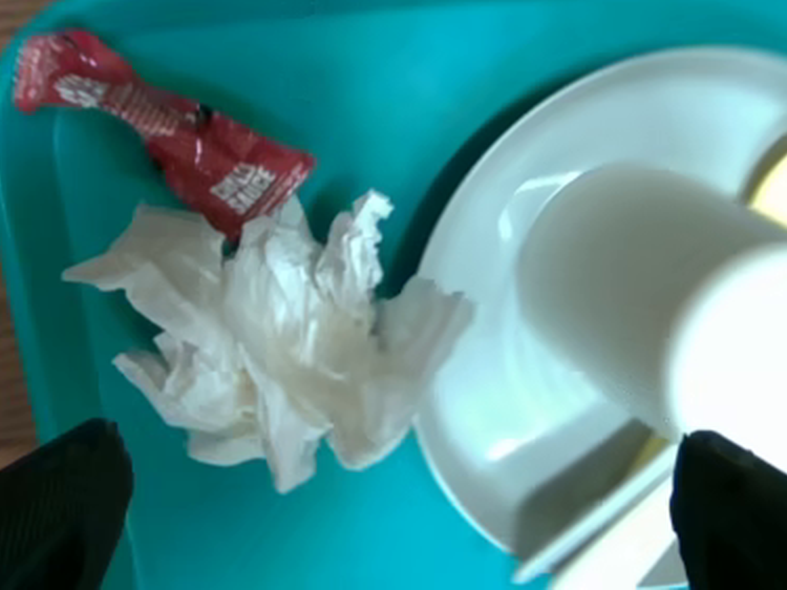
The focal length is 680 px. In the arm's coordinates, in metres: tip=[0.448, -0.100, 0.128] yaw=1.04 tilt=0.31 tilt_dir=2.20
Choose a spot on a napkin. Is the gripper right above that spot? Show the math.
Napkin: at (296, 362)
Where the gripper would land: (355, 275)
Offset right in the picture ≈ -0.016 m
Offset up in the picture ≈ -0.022 m
Picture right, in the arm's axes = (cos(yaw), sin(yaw)) = (cos(1.04), sin(1.04)) = (0.506, 0.862)
Picture up, in the arm's axes = (-sin(yaw), cos(yaw)) = (-0.862, 0.506)
Move = offset right × picture right + offset up × picture up = -0.016 × (0.506, 0.862) + (-0.022) × (-0.862, 0.506) = (0.011, -0.025) m
Target = tip + move = (0.448, -0.100) + (0.011, -0.025) = (0.459, -0.125) m
Length of the move = √(0.011² + (-0.025)²) = 0.027 m
Lined up (within 0.02 m)? 0.027 ≥ 0.02, so no
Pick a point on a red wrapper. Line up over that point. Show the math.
Red wrapper: at (236, 171)
Where the gripper would land: (355, 275)
Offset right in the picture ≈ -0.033 m
Offset up in the picture ≈ 0.027 m
Picture right, in the arm's axes = (cos(yaw), sin(yaw)) = (cos(1.04), sin(1.04)) = (0.506, 0.862)
Picture up, in the arm's axes = (-sin(yaw), cos(yaw)) = (-0.862, 0.506)
Move = offset right × picture right + offset up × picture up = -0.033 × (0.506, 0.862) + 0.027 × (-0.862, 0.506) = (-0.040, -0.015) m
Target = tip + move = (0.448, -0.100) + (-0.040, -0.015) = (0.408, -0.115) m
Length of the move = √((-0.040)² + (-0.015)²) = 0.043 m
Lined up to begin with (within 0.02 m)? 0.043 ≥ 0.02, so no
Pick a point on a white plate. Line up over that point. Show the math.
White plate: at (529, 441)
Where the gripper would land: (355, 275)
Offset right in the picture ≈ 0.062 m
Offset up in the picture ≈ -0.069 m
Picture right, in the arm's axes = (cos(yaw), sin(yaw)) = (cos(1.04), sin(1.04)) = (0.506, 0.862)
Picture up, in the arm's axes = (-sin(yaw), cos(yaw)) = (-0.862, 0.506)
Move = offset right × picture right + offset up × picture up = 0.062 × (0.506, 0.862) + (-0.069) × (-0.862, 0.506) = (0.091, 0.019) m
Target = tip + move = (0.448, -0.100) + (0.091, 0.019) = (0.539, -0.081) m
Length of the move = √(0.091² + 0.019²) = 0.093 m
Lined up to begin with (within 0.02 m)? 0.093 ≥ 0.02, so no
